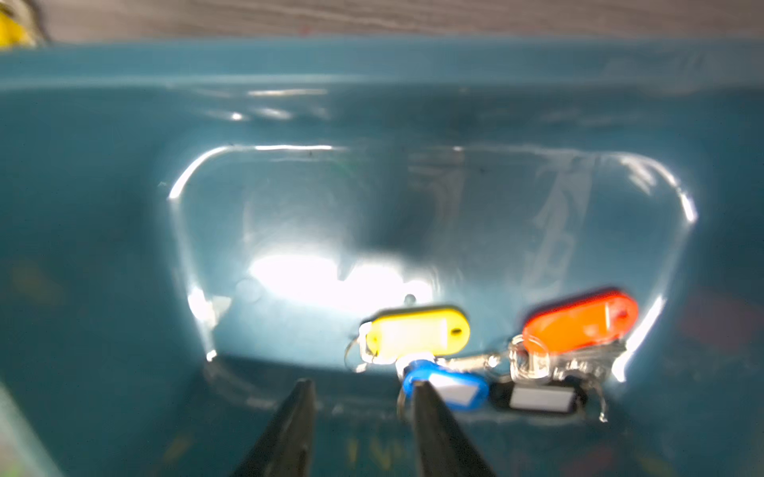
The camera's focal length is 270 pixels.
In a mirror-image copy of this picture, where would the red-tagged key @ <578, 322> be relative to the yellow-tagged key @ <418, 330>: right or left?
Left.
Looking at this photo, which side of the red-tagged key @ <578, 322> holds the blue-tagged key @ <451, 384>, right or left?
Left.
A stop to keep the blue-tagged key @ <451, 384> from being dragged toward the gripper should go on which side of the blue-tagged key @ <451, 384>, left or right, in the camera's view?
Left.
